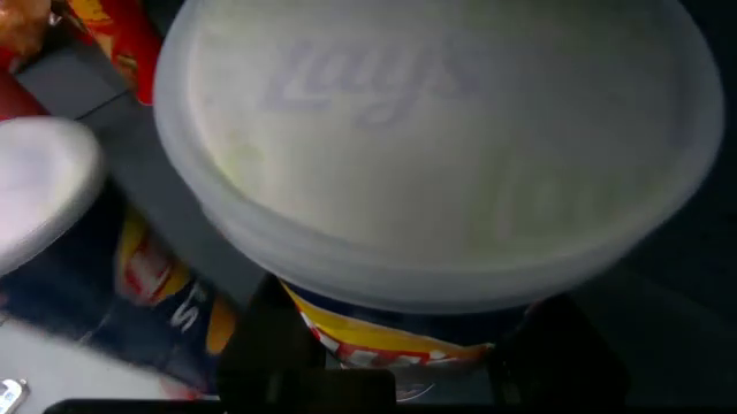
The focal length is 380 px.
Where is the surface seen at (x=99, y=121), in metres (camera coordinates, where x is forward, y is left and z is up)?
(0.468, 0.330, 0.107)

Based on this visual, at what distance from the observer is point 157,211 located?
379 mm

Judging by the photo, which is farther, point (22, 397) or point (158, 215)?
point (158, 215)

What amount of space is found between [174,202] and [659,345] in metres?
0.436

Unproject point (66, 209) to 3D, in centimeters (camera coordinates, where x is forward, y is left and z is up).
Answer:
(10.8, 8.6, -0.1)

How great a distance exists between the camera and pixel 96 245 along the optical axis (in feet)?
0.410

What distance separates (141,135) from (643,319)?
53.3 cm

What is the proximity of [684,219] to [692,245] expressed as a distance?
0.076 feet

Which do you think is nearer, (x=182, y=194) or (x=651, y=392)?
(x=651, y=392)

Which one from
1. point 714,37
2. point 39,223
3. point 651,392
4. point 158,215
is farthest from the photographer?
point 158,215

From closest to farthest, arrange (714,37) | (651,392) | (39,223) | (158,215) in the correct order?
(39,223), (714,37), (651,392), (158,215)

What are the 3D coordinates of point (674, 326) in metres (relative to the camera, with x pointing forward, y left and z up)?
(0.284, -0.231, -0.089)

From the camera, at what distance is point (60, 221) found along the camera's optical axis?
4.21 inches

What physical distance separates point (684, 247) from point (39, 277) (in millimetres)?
362

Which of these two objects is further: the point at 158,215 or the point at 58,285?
the point at 158,215

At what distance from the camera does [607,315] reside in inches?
11.47

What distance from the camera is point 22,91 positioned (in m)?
0.378

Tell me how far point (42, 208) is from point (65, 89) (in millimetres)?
550

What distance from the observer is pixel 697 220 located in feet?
0.831

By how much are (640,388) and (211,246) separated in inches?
13.98

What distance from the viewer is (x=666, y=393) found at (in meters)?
0.260

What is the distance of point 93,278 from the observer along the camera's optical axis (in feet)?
0.425

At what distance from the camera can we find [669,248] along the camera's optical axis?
280mm
